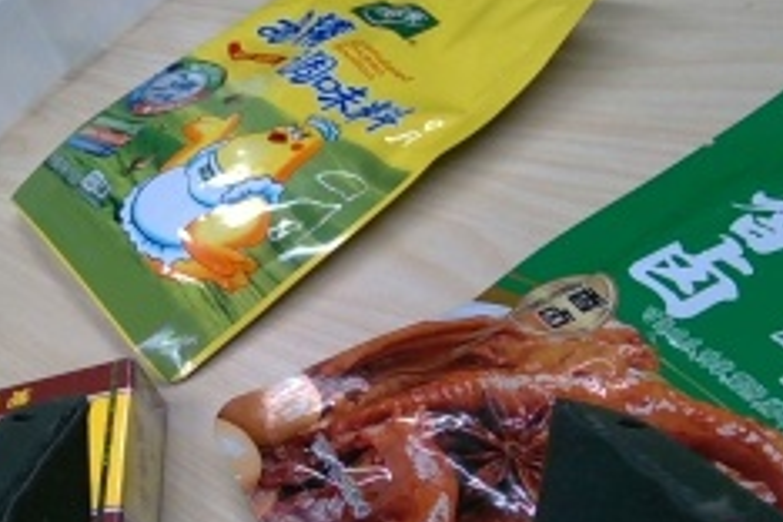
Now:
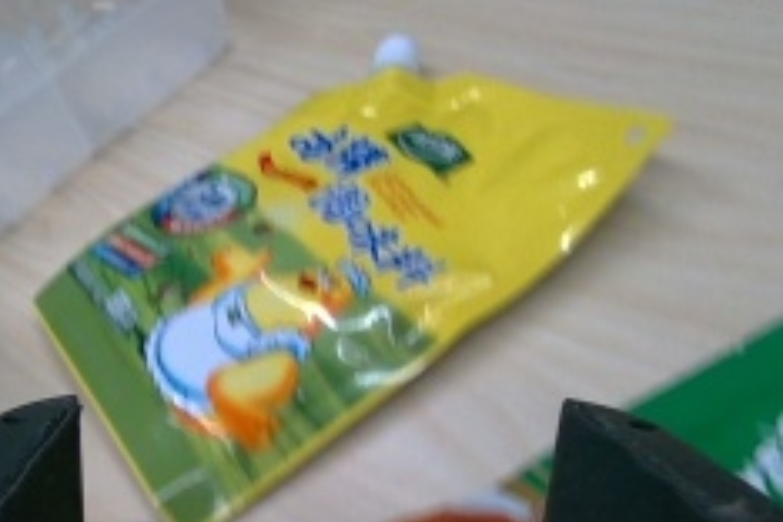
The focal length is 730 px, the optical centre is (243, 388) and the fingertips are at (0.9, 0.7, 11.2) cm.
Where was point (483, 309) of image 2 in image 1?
[451, 146]
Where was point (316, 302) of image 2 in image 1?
[287, 153]
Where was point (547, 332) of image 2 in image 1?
[515, 161]
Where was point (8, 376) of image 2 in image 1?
out of view
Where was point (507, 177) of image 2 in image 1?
[470, 32]
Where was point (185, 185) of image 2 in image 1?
[156, 77]
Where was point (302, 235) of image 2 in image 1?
[272, 99]
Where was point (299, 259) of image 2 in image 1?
[269, 119]
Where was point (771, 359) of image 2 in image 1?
[744, 146]
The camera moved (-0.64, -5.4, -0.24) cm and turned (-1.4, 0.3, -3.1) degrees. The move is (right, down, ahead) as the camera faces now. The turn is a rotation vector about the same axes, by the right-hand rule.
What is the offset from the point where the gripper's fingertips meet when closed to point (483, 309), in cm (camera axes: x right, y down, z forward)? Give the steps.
In image 1: (451, 146)
Lens distortion: small
With the camera's turn undone = (451, 146) rotated by (1.4, -0.3, 3.1) degrees = (462, 138)
Parallax in y = 138 − 309 = -171 px
Pixels from centre = 138 − 388 = -250 px
Depth = (focal length × move down − pixels from centre × move ahead) / parallax = (730 × (-5.4) − (-250) × (-0.24)) / (-171) = (-3942 − 60) / (-171) = -4002 / (-171) = 23.4 cm
Right of the camera = (x − centre x) × depth / focal length = (483 − 243) × 23.4 / 730 = 7.7 cm
Down from the camera = (y − centre y) × depth / focal length = (309 − 388) × 23.4 / 730 = -2.5 cm
From the fingertips = (right, down, depth) − fingertips = (7.7, -2.5, 23.4) − (0.9, 0.7, 11.2) = (6.8, -3.2, 12.2) cm
Would the fingertips close on that exact spot? no
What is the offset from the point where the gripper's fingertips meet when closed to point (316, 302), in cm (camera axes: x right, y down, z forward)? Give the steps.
In image 1: (287, 153)
Lens distortion: small
With the camera's turn undone = (287, 153) rotated by (1.4, -0.3, 3.1) degrees = (297, 136)
Parallax in y = 136 − 302 = -166 px
Pixels from centre = 136 − 388 = -252 px
Depth = (focal length × move down − pixels from centre × move ahead) / parallax = (730 × (-5.4) − (-252) × (-0.24)) / (-166) = (-3942 − 60.48) / (-166) = -4002.48 / (-166) = 24.1 cm
Right of the camera = (x − centre x) × depth / focal length = (316 − 243) × 24.1 / 730 = 2.4 cm
Down from the camera = (y − centre y) × depth / focal length = (302 − 388) × 24.1 / 730 = -2.8 cm
From the fingertips = (right, down, depth) − fingertips = (2.4, -2.8, 24.1) − (0.9, 0.7, 11.2) = (1.5, -3.5, 12.9) cm
Would the fingertips close on that exact spot? no
